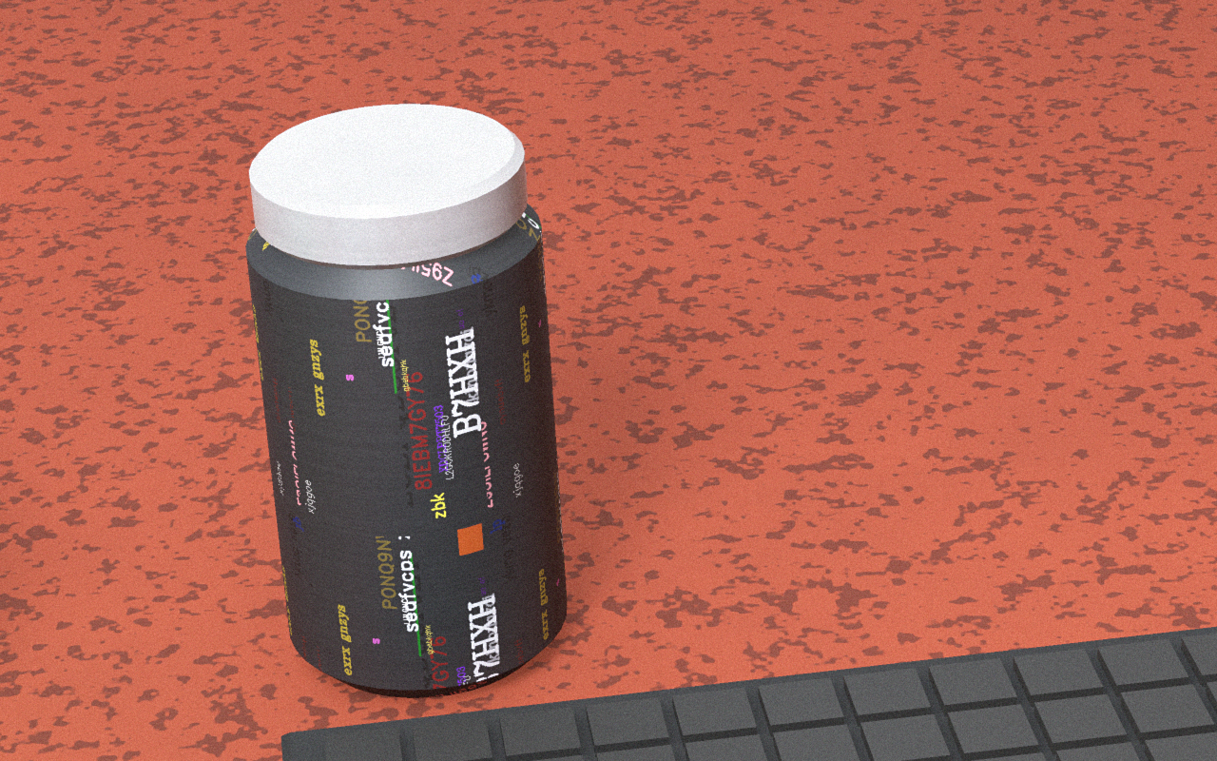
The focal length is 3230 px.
Tell me the distance from the viewpoint to the jar at (408, 398). (in centimetres) Reply in plain English. Answer: 70.0 centimetres from the camera.
What's the camera's distance to the surface at (563, 472) in centimetres? Reply in plain English. Answer: It's 83.5 centimetres away.
Which of the surface at (409, 131) and the surface at (701, 179) is the camera farther from? Reply in plain English. Answer: That would be the surface at (701, 179).
